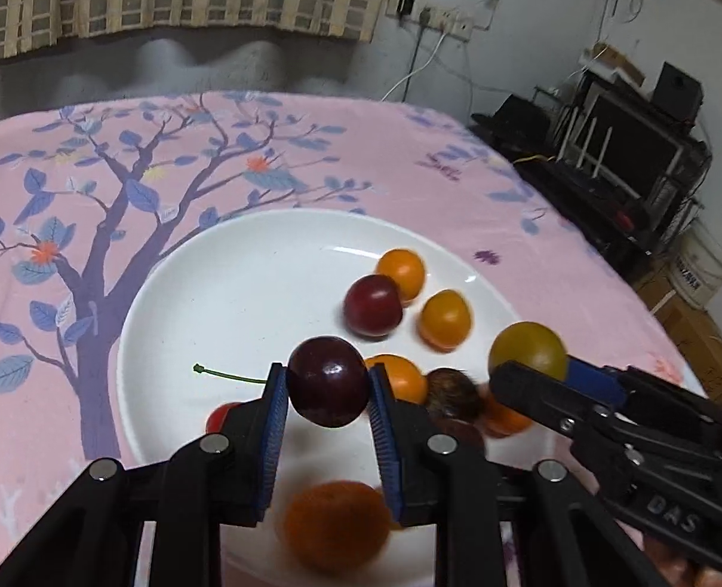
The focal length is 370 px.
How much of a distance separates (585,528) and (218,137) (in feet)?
1.51

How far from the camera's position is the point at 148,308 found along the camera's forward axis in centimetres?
17.8

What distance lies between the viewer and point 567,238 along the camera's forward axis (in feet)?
1.43

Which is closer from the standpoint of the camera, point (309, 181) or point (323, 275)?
point (323, 275)

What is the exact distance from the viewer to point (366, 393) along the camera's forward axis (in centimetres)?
11.9

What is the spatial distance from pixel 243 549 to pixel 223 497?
0.267 ft

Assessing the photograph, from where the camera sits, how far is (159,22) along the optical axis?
603 millimetres

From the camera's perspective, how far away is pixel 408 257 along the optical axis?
25.7 centimetres

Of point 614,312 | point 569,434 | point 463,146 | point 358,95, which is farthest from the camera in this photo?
point 358,95

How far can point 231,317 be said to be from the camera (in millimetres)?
218

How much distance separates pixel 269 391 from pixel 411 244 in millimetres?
210

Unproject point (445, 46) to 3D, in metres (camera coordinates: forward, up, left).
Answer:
(1.001, 0.811, -0.302)

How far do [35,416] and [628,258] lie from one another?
121.6 cm

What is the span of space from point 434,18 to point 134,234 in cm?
113.9

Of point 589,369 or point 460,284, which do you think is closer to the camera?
point 589,369

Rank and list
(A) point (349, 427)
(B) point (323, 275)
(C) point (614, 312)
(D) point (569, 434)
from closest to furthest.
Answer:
(D) point (569, 434)
(A) point (349, 427)
(B) point (323, 275)
(C) point (614, 312)

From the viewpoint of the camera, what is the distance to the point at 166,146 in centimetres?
34.5

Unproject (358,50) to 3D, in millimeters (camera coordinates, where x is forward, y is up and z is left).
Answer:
(918, 716, -9)

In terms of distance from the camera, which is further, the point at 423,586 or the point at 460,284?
the point at 460,284

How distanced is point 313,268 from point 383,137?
1.099 ft

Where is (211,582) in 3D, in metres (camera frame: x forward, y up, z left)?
(0.042, -0.048, 0.023)

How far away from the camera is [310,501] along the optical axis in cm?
12.9

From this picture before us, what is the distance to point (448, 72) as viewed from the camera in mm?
1068
